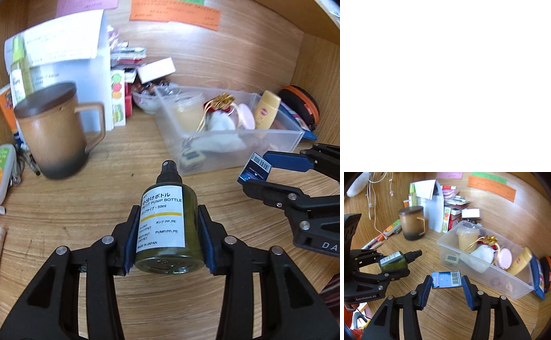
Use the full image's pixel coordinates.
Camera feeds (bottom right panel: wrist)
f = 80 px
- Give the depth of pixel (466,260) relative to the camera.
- The depth is 15.1 cm.
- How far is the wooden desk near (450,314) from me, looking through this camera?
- Close to 13.1 cm.
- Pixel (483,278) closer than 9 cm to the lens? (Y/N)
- N
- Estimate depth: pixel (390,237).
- That's 28.5 cm.
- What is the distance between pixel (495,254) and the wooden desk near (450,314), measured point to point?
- I get 19.4 cm.
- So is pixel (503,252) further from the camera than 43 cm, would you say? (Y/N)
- N
